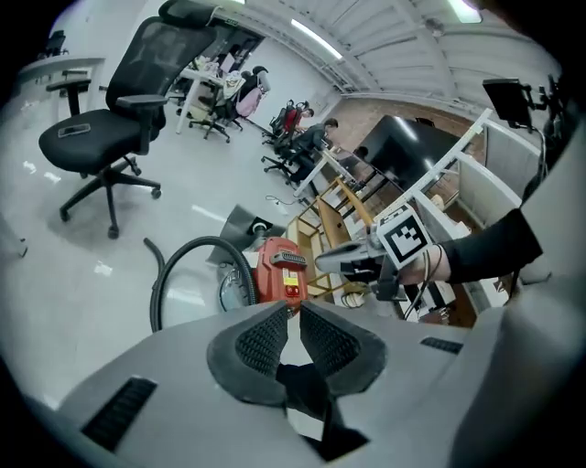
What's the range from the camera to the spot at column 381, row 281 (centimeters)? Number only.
19.5

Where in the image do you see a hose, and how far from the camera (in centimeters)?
column 206, row 242, 50.2 centimetres

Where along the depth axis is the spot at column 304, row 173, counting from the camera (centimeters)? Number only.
221.5

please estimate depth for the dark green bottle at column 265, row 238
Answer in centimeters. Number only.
can't see any dark green bottle

